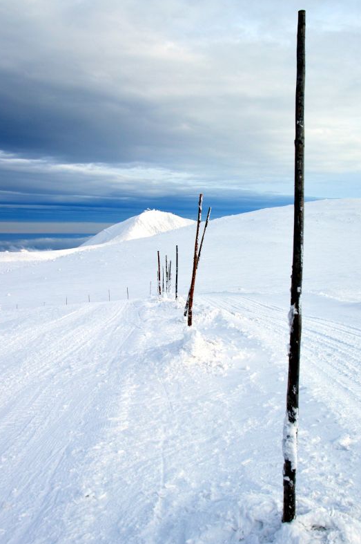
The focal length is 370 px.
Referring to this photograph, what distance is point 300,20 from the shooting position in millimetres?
3383

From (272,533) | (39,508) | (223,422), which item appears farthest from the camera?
(223,422)

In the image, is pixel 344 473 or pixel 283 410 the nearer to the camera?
pixel 344 473

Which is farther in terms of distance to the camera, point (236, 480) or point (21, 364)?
point (21, 364)

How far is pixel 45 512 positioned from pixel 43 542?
0.42m

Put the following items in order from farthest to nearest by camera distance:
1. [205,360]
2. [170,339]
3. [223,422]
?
[170,339], [205,360], [223,422]

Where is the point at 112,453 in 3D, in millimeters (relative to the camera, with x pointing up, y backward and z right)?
(-2493, -5194, -932)

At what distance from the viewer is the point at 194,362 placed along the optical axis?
8743 mm

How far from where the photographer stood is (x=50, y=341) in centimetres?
1229

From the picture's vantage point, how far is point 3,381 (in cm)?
849

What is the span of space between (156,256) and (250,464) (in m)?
44.0

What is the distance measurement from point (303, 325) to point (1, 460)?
1003cm

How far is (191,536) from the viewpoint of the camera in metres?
3.57

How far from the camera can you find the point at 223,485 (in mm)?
4311

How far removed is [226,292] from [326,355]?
16764 millimetres

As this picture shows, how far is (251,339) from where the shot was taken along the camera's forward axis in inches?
432

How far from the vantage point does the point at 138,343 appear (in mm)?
11321

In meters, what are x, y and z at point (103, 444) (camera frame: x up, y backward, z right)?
(-2.48, -5.45, -1.11)

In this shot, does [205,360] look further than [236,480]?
Yes

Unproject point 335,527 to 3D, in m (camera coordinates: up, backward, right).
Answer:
(-2.24, -3.26, 1.36)

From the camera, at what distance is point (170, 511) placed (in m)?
3.98

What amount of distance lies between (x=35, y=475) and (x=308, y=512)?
333 cm

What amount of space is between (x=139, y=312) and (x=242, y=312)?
15.5ft
